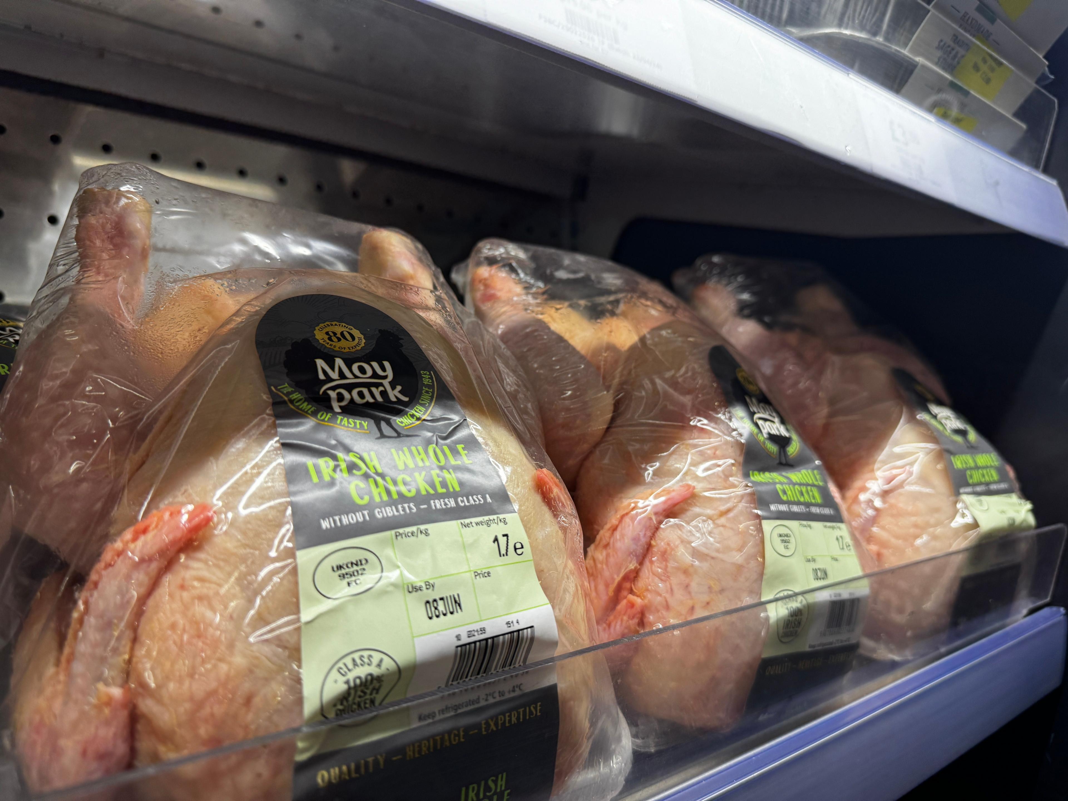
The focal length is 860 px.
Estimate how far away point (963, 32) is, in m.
0.500
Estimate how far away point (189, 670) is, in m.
0.261
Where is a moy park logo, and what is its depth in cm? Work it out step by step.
Location: (359, 380)
Endpoints: (284, 361), (436, 397)
Size in pixels = sqrt((436 - 284)^2 + (397 - 361)^2) = 156 px
True size ≈ 5.9 cm
Depth = focal length * true size / size in pixels = 860 * 5.9 / 156 = 32.5 cm
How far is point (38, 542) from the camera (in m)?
0.304
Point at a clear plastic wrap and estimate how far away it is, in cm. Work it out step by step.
Location: (662, 479)
Endpoints: (560, 252), (748, 696)
Size in pixels = sqrt((748 - 560)^2 + (696 - 252)^2) = 482 px
True size ≈ 24.3 cm
Depth = focal length * true size / size in pixels = 860 * 24.3 / 482 = 43.4 cm
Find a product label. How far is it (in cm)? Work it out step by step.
Location: (794, 526)
Endpoints: (725, 348), (832, 647)
Size in pixels = sqrt((832 - 725)^2 + (647 - 348)^2) = 318 px
True size ≈ 15.7 cm
Depth = focal length * true size / size in pixels = 860 * 15.7 / 318 = 42.5 cm
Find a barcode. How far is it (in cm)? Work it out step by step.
Location: (491, 655)
Endpoints: (449, 671), (533, 638)
Size in pixels = sqrt((533 - 449)^2 + (671 - 638)^2) = 90 px
True size ≈ 3.1 cm
Depth = focal length * true size / size in pixels = 860 * 3.1 / 90 = 29.6 cm
